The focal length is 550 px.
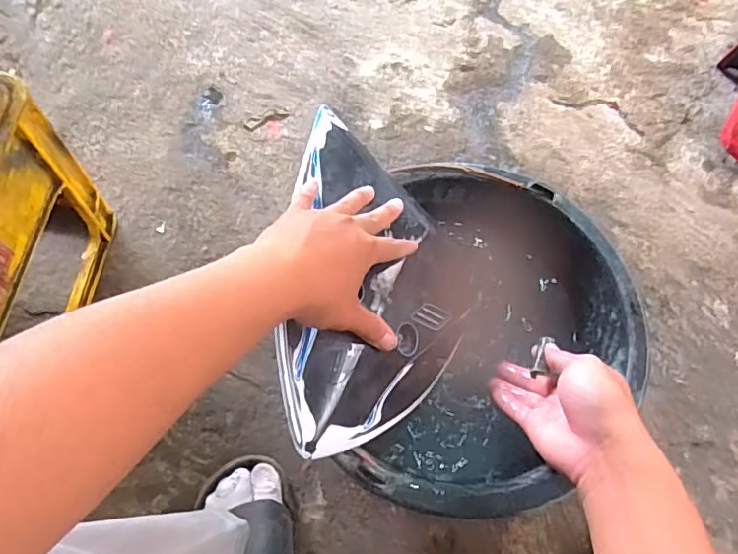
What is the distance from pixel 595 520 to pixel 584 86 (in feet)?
2.609

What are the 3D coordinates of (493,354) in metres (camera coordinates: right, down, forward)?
(0.130, 0.081, 0.577)

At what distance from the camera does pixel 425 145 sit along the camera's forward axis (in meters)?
0.896

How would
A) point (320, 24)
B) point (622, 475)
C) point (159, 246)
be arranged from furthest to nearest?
point (320, 24) > point (159, 246) > point (622, 475)

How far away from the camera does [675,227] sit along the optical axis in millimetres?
840

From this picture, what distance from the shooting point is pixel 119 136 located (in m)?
0.899

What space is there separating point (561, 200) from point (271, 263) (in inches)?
13.11

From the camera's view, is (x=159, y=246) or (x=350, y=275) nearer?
(x=350, y=275)

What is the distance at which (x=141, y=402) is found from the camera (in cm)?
24.1

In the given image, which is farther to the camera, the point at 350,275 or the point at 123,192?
the point at 123,192

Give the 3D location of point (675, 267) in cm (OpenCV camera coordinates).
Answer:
(45.2, -1.4, 81.4)

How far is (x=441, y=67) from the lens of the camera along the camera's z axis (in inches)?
38.04

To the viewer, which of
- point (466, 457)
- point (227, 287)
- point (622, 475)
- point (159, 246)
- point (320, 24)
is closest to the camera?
point (227, 287)

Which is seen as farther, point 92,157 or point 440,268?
point 92,157

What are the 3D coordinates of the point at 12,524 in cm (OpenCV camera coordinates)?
(-12.0, 8.4, 18.6)

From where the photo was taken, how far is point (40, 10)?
0.989 meters

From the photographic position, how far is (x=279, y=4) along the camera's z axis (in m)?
1.017

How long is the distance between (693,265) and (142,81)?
93.2cm

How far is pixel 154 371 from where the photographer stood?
246 millimetres

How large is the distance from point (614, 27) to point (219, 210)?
2.584ft

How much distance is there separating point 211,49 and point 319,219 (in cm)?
68.9

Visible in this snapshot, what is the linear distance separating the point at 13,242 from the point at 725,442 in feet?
2.939

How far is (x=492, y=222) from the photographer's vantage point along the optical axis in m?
0.591
